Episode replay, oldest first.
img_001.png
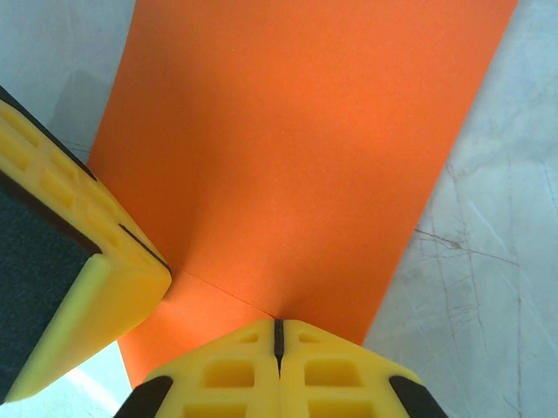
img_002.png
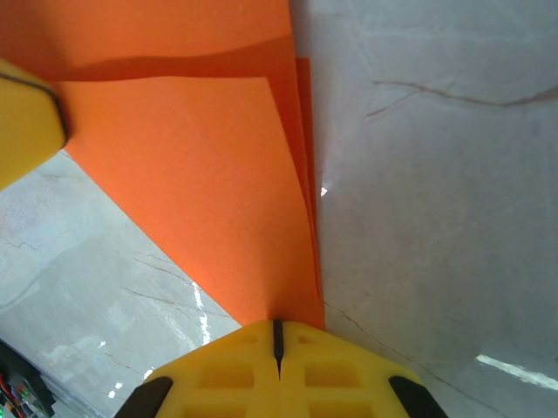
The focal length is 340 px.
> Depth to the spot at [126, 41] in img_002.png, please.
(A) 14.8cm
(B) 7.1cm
B
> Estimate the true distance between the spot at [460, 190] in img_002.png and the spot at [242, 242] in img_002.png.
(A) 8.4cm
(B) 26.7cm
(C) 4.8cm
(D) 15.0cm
C
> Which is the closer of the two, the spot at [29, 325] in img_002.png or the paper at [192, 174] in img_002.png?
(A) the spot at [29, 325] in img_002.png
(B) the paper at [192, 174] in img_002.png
B
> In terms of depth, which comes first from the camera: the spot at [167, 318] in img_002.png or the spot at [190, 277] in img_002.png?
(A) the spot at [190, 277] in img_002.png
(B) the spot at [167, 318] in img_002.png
A
